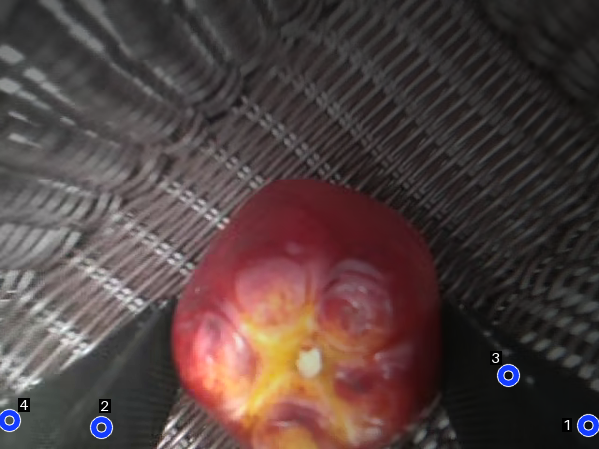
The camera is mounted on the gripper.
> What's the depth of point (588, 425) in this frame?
6.7 cm
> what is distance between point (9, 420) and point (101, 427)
1.4 cm
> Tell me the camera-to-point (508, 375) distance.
8.4 cm
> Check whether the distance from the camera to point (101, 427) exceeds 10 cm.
No
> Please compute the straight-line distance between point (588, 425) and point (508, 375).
1.8 cm
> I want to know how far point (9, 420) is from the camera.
6.8 cm
